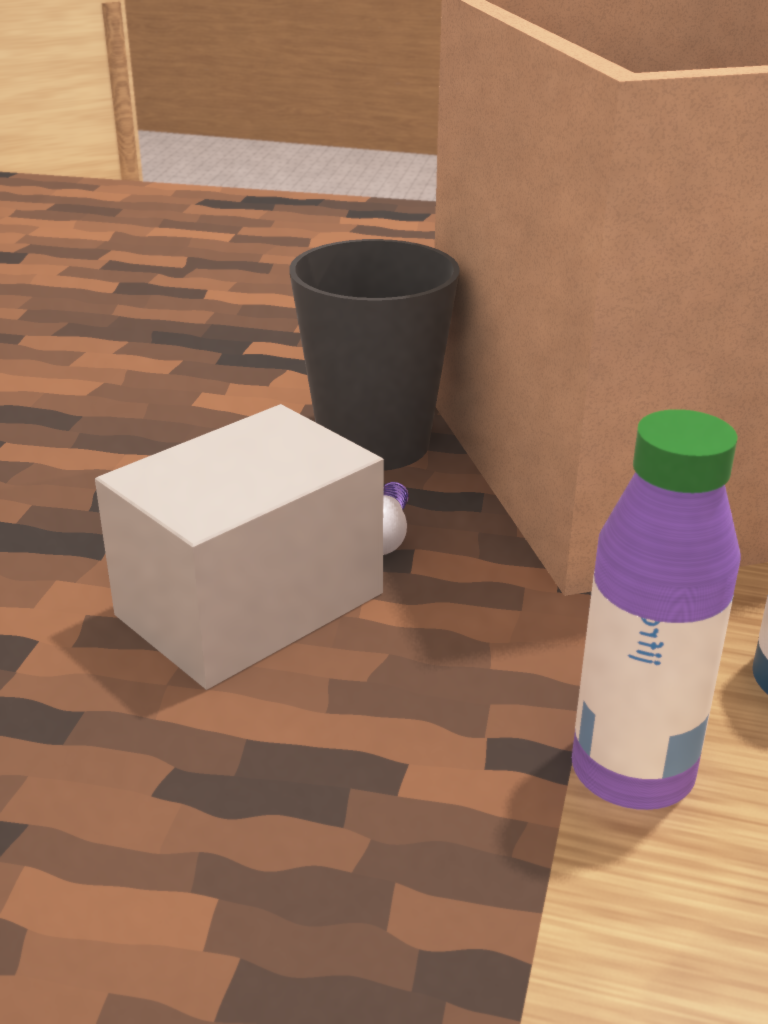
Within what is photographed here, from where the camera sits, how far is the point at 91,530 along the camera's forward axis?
570mm

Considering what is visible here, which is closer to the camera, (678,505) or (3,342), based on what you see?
(678,505)

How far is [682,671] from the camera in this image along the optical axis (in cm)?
38.6

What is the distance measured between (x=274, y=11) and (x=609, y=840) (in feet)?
12.86

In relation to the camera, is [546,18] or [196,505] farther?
[546,18]

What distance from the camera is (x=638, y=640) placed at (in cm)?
38.2

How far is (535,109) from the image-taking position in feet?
1.58

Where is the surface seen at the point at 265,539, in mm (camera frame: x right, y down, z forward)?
(-46, 11, 460)

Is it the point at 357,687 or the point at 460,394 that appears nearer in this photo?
the point at 357,687

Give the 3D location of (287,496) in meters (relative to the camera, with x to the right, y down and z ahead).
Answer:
(-0.038, -0.006, 0.464)

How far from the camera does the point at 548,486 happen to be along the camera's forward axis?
20.75 inches

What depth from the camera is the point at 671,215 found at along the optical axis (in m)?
0.44

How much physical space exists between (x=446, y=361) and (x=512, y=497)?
109 mm

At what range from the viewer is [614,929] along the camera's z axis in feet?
1.23

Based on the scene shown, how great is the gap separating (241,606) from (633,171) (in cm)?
22.0

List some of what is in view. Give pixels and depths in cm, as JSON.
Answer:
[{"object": "bottle", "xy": [658, 615], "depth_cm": 37.4}, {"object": "cup", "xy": [375, 340], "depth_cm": 56.9}]

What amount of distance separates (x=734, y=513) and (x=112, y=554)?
0.892 ft

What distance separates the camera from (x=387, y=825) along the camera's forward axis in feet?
1.35
